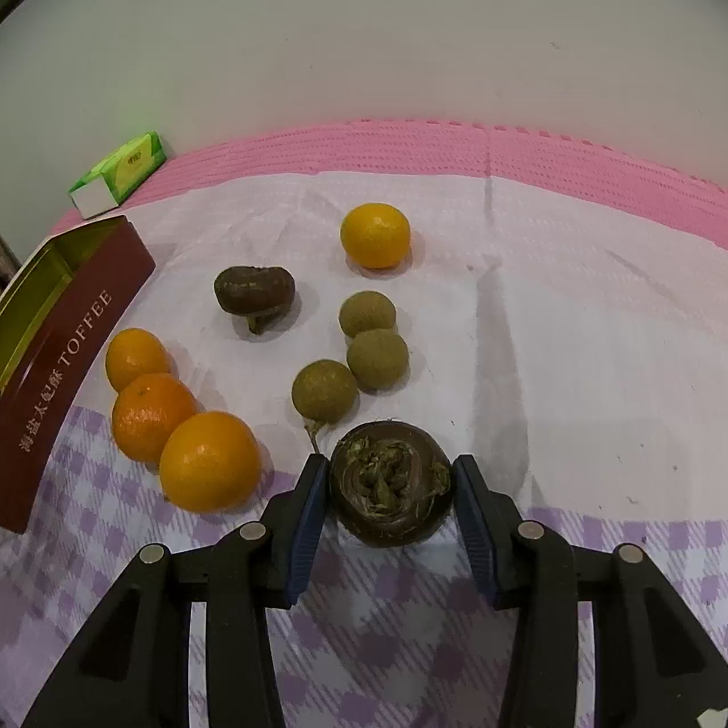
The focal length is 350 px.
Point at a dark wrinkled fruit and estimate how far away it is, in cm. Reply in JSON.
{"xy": [390, 485], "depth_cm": 10.3}
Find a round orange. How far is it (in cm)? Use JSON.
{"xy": [153, 402], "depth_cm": 11.7}
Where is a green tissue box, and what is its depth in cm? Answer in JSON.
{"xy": [124, 172], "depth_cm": 31.1}
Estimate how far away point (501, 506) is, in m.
0.088
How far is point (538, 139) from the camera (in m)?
0.290
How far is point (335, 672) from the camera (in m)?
0.089
